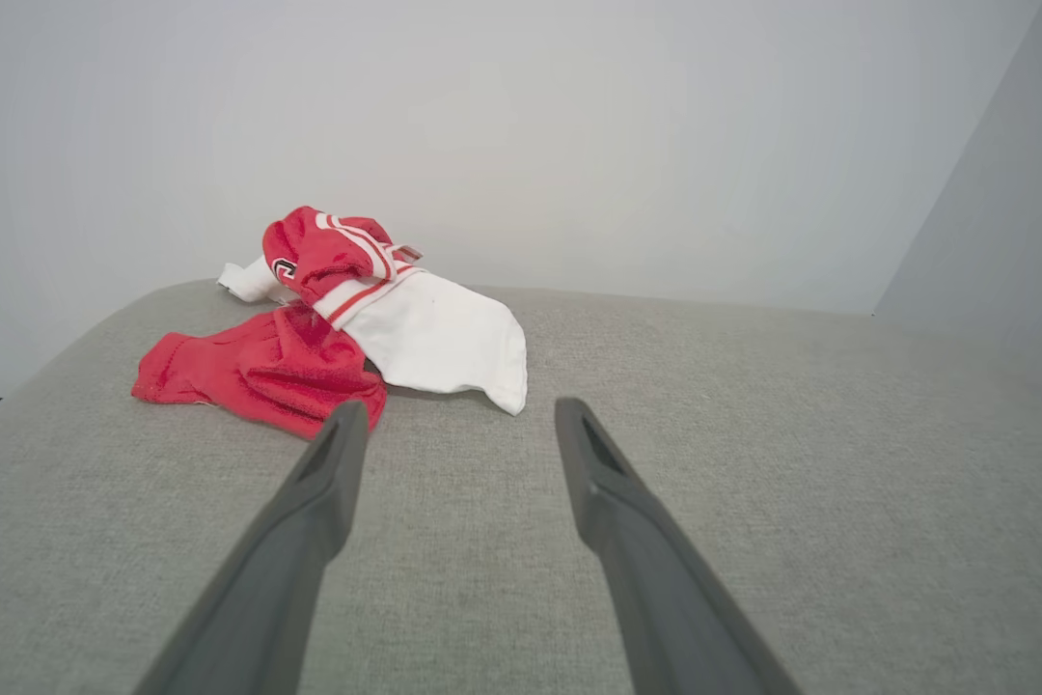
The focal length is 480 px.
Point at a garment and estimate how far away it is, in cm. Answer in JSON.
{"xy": [279, 370], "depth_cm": 24.5}
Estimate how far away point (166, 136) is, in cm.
52.5
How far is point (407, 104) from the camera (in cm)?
51.8
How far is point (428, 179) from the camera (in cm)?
56.2
